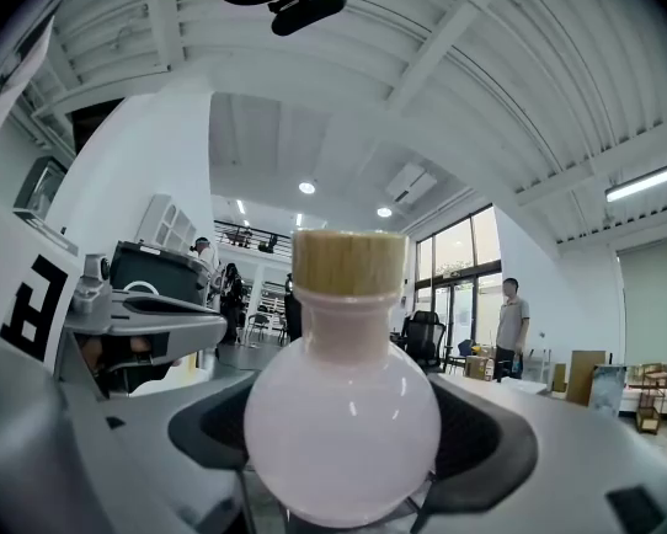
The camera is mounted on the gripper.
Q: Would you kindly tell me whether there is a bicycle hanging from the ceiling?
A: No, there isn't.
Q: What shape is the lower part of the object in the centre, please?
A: Round, like a sphere.
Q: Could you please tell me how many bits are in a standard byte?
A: Eight bits.
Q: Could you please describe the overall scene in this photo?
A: This is a wide, distorted view of a bright indoor space with white walls and a ribbed white ceiling with beams. An object stands close to the camera in the middle, with office chairs, tall windows and various equipment behind it. A few people are standing in the background.
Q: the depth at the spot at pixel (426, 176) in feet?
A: approx. 15.7 ft
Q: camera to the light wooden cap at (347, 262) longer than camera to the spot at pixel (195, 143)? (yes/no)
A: no
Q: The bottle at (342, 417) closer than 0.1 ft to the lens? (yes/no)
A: no
